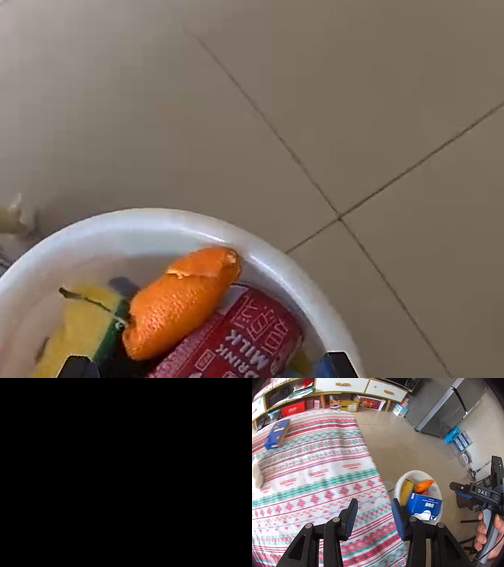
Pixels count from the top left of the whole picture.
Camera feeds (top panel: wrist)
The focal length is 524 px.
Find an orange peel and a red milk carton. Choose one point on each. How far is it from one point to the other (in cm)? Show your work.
Orange peel: pixel (178, 306), depth: about 21.9 cm
Red milk carton: pixel (235, 364), depth: about 22.3 cm
Offset in the image plane: about 3.6 cm
Depth offset = 22.3 - 21.9 = 0.4 cm
Straight-line distance = sqrt(offset in the image plane^2 + depth offset^2) = sqrt(3.6^2 + 0.4^2) = 3.6 cm
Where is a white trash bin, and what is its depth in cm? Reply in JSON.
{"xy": [152, 225], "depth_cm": 22.7}
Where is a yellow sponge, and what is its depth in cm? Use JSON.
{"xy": [75, 323], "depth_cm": 24.7}
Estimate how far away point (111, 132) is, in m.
0.623
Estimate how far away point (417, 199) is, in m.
0.524
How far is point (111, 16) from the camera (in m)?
0.688
